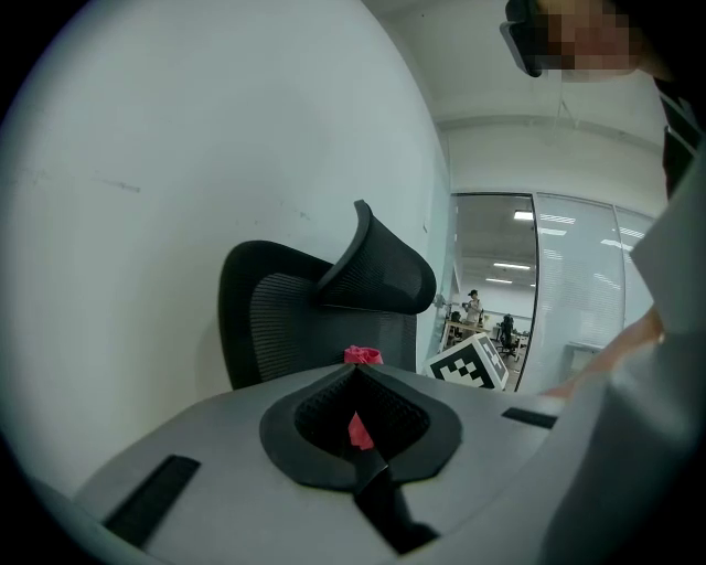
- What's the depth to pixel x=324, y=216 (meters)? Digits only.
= 0.346
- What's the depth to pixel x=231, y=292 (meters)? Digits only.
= 0.147
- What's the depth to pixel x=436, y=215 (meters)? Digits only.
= 1.136
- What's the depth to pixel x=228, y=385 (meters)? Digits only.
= 0.207
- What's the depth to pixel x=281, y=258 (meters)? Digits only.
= 0.213
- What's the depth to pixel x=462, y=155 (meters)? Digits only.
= 1.603
